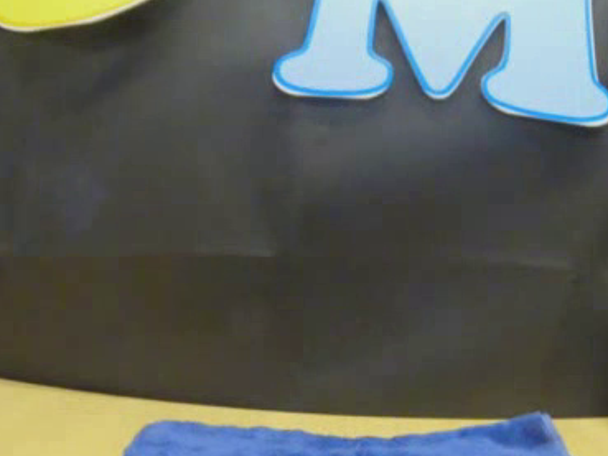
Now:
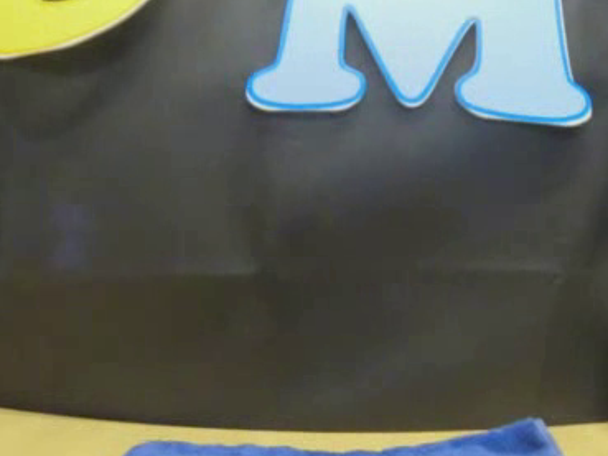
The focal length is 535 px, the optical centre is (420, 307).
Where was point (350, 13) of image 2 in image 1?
[380, 2]
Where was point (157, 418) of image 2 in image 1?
[169, 396]
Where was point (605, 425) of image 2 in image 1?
[605, 421]
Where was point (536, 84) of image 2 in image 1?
[561, 83]
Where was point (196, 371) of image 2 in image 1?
[209, 351]
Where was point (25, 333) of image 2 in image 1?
[37, 308]
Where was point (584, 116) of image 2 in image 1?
[606, 116]
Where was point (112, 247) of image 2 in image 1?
[131, 226]
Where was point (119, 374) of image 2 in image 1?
[131, 352]
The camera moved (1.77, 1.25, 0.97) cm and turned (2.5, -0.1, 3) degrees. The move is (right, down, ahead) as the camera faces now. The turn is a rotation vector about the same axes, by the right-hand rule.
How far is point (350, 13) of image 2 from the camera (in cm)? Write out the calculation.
Match in image 1: (380, 2)
Lens distortion: too large to triangulate
Depth by eye ≈ 53.8 cm
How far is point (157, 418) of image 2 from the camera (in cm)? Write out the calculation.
Match in image 1: (169, 396)
Lens distortion: too large to triangulate
Depth by eye ≈ 57.3 cm
